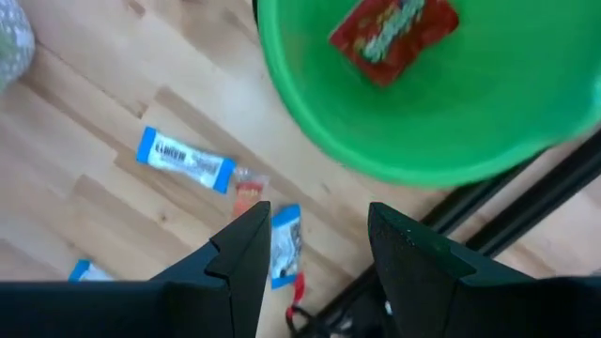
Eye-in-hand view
The green bucket at (495,97) is placed, relative to the red packet at (389,28), to the right in this shot.
Sliding the red packet at (389,28) over to the green bucket at (495,97) would move it in the image in this vertical direction: down.
